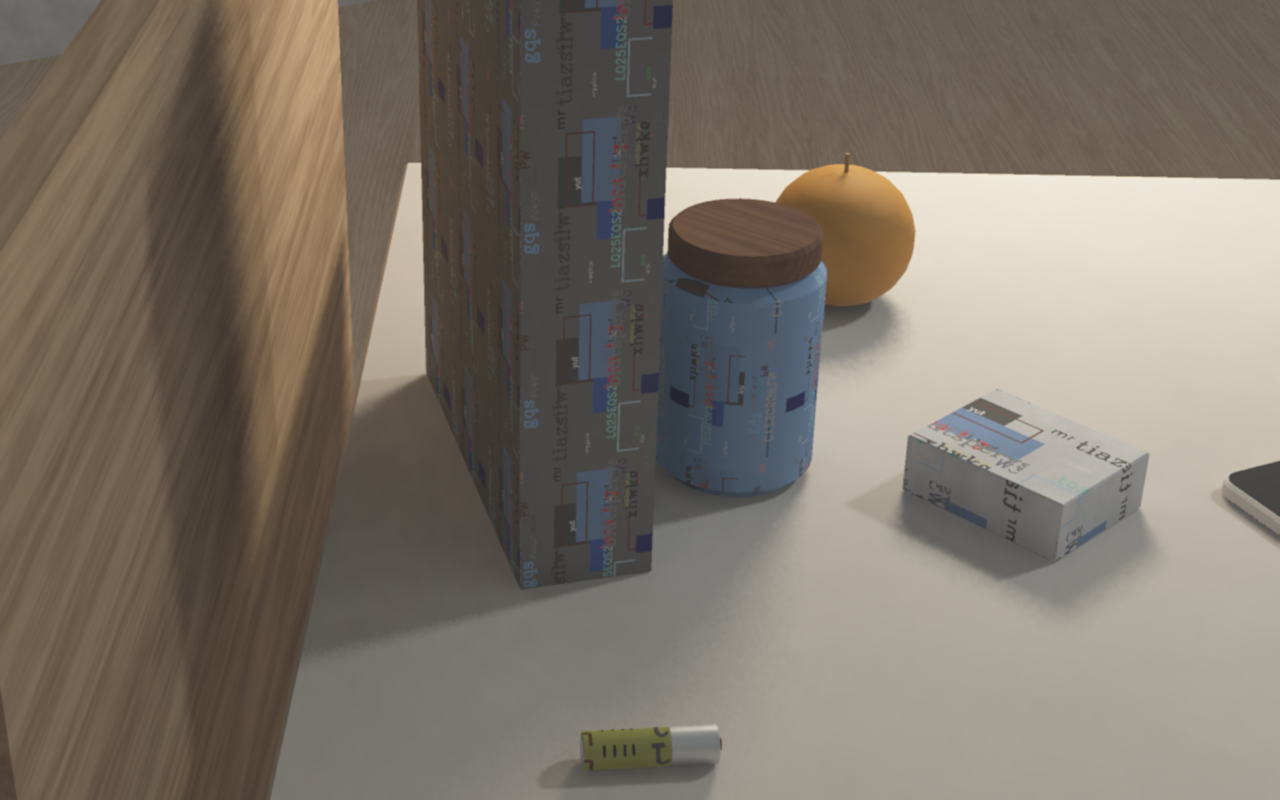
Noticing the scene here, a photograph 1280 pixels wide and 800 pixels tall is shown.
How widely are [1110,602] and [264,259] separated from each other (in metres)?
0.414

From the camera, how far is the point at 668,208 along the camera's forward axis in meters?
1.198

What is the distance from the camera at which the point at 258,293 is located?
0.929 meters

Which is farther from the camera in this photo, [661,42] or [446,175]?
[446,175]

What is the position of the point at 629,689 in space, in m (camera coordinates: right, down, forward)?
(-0.004, 0.112, 0.777)

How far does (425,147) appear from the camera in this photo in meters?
0.934

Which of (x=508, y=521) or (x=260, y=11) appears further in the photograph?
(x=260, y=11)

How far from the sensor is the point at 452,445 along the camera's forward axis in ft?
3.086

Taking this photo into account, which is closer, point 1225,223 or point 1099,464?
point 1099,464

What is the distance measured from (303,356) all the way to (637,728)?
0.420 metres

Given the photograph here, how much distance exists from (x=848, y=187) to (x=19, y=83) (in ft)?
10.061

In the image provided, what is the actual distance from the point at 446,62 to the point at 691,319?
0.152 metres

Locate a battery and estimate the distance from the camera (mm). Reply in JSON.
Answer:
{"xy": [650, 747], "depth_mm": 728}

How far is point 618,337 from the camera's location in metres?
0.792

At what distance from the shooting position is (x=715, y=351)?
0.868m

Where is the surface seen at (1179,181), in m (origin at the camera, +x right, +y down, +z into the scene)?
(0.337, -0.137, 1.260)

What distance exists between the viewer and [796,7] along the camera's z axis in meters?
4.358

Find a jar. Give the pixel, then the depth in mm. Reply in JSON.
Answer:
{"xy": [739, 346], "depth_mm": 864}

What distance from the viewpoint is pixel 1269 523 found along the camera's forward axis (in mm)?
893
